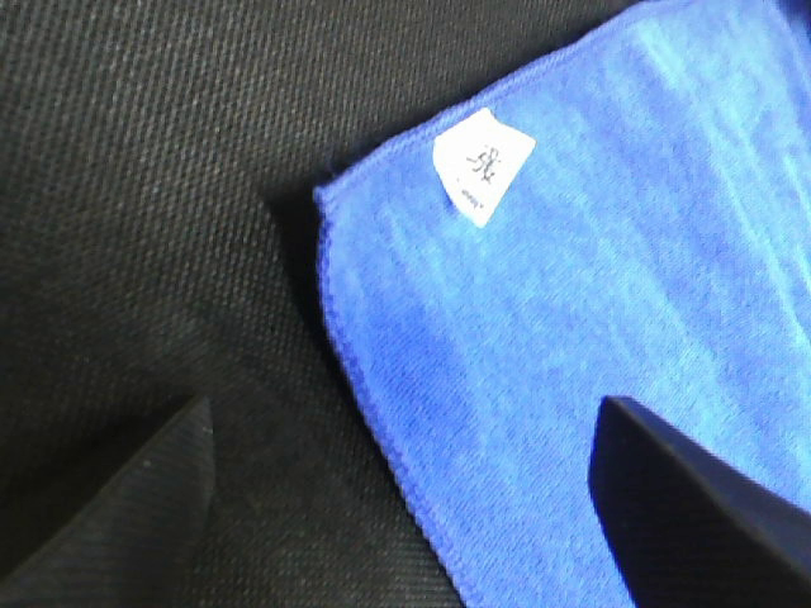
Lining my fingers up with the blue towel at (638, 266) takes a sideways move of 82 millimeters right.
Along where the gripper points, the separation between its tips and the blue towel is 99 millimeters.
